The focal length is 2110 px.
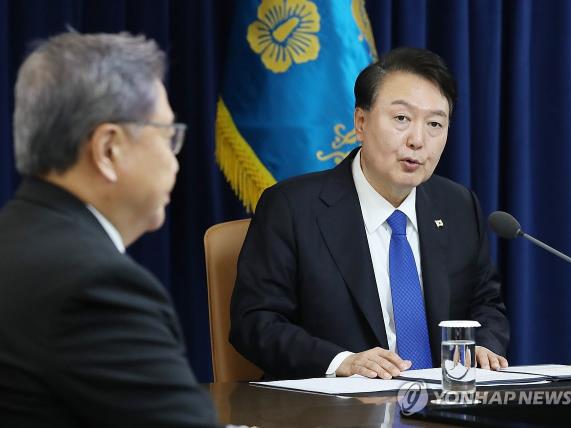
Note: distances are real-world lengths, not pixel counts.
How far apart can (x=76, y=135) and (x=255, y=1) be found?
15.3 ft

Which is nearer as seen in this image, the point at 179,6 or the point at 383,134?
the point at 383,134

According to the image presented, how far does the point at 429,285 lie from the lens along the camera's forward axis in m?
5.48

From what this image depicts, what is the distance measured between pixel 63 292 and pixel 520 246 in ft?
21.9

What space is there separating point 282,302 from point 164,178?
272cm

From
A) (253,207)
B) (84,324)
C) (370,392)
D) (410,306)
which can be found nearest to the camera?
(84,324)

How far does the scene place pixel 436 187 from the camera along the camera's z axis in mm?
6028

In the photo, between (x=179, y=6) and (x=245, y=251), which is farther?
(x=179, y=6)

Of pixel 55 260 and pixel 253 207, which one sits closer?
pixel 55 260

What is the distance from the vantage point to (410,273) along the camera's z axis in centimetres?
544

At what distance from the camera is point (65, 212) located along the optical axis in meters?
2.39

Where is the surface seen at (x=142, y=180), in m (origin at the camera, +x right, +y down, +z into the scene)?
(-0.17, -0.04, 2.52)

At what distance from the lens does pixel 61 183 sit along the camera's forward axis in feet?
8.00

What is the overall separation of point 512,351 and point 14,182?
8.16 ft

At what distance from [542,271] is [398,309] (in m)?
3.72

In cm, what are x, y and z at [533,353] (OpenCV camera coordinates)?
(104, 59, 887)

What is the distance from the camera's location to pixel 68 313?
7.04 ft

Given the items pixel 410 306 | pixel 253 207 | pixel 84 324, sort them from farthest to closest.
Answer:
pixel 253 207 → pixel 410 306 → pixel 84 324

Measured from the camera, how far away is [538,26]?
8977mm

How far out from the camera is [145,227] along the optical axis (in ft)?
8.78

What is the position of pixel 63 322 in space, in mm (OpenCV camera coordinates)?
(-225, 110, 2137)

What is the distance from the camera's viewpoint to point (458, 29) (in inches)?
334

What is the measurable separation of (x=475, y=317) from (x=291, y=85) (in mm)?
1538
